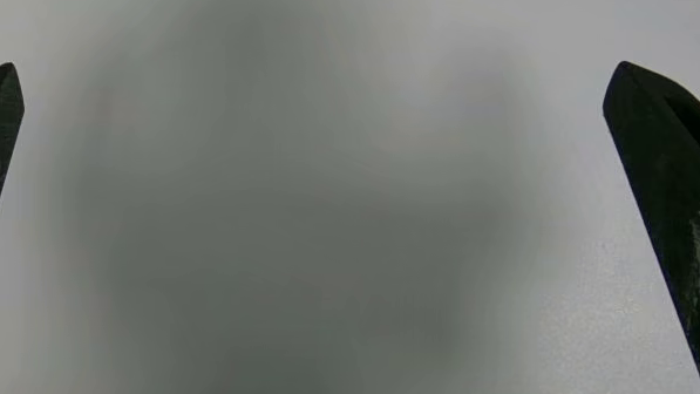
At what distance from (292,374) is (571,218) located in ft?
0.262

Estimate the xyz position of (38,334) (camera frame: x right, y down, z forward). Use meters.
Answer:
(-0.085, 0.038, 0.202)

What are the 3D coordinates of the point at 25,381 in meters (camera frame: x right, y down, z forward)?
(-0.088, 0.050, 0.201)

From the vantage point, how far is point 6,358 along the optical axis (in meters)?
0.201

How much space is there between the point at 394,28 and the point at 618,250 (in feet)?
0.258

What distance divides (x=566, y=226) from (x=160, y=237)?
0.342 ft

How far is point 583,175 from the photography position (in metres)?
0.200

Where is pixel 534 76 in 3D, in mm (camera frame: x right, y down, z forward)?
(47, -32, 203)

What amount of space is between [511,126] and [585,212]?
1.09 inches

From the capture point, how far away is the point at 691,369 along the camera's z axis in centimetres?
19.4

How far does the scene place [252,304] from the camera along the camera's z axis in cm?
20.0

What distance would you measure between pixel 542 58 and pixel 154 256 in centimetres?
11.5

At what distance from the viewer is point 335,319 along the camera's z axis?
0.199 meters

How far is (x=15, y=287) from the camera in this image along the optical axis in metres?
0.203

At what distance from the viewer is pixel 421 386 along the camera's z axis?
19.6cm

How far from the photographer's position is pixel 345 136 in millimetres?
204

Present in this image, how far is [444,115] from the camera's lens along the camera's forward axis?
0.203 meters

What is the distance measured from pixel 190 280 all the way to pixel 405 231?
58mm
